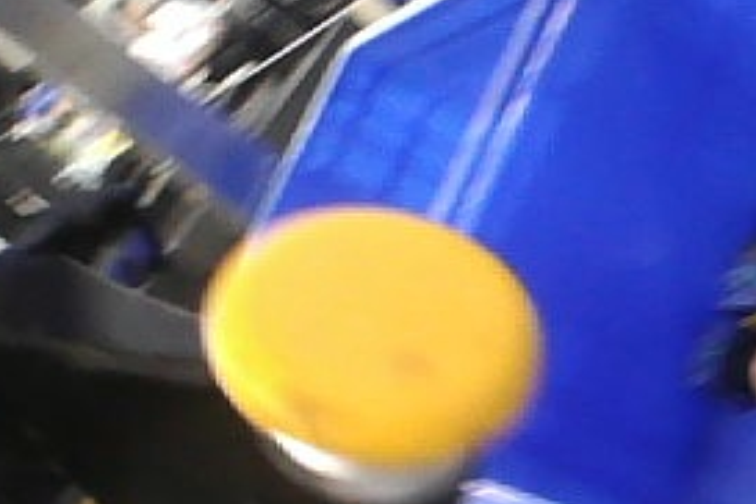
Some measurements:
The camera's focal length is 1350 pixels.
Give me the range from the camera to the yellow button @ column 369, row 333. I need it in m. 0.146
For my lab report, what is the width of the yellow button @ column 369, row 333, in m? 0.038
